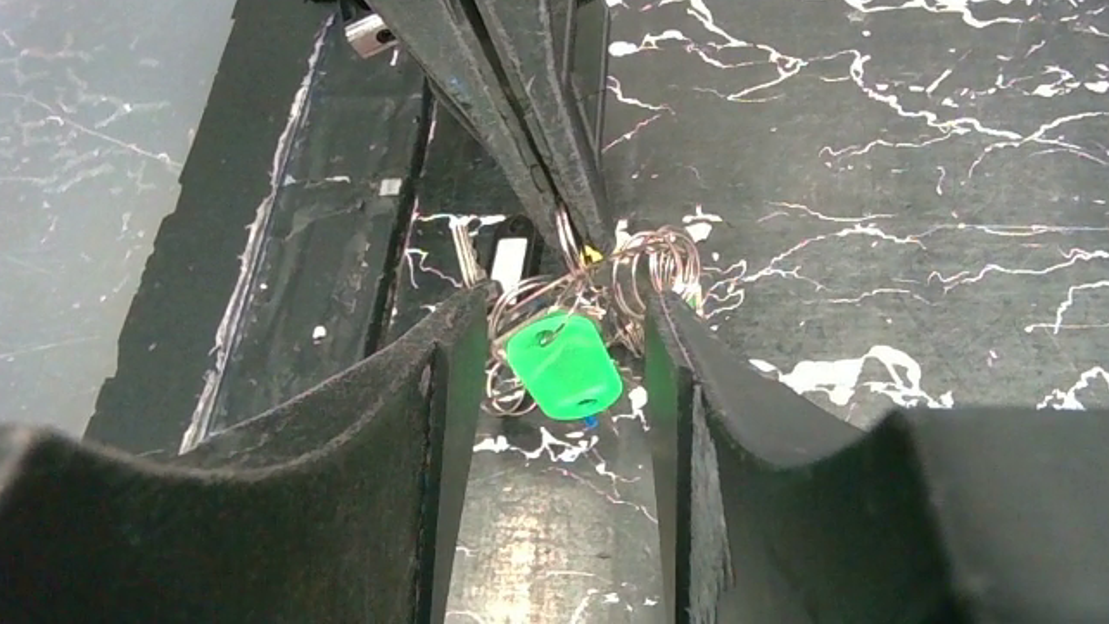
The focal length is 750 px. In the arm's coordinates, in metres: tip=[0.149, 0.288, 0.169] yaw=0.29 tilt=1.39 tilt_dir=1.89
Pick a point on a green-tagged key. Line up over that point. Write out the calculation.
Green-tagged key: pixel (560, 363)
Going straight down, the gripper lands at: (579, 346)
Offset right in the picture ≈ -0.005 m
Offset up in the picture ≈ -0.003 m
Picture right, in the arm's axes = (cos(yaw), sin(yaw)) = (cos(0.29), sin(0.29)) = (0.958, 0.286)
Picture up, in the arm's axes = (-sin(yaw), cos(yaw)) = (-0.286, 0.958)
Move = offset right × picture right + offset up × picture up = -0.005 × (0.958, 0.286) + (-0.003) × (-0.286, 0.958) = (-0.004, -0.004) m
Goal = tip + move = (0.149, 0.288) + (-0.004, -0.004) = (0.145, 0.284) m
Distance to move = √((-0.004)² + (-0.004)²) = 0.006 m
Lined up to begin with (within 0.02 m)? 0.006 < 0.02, so yes
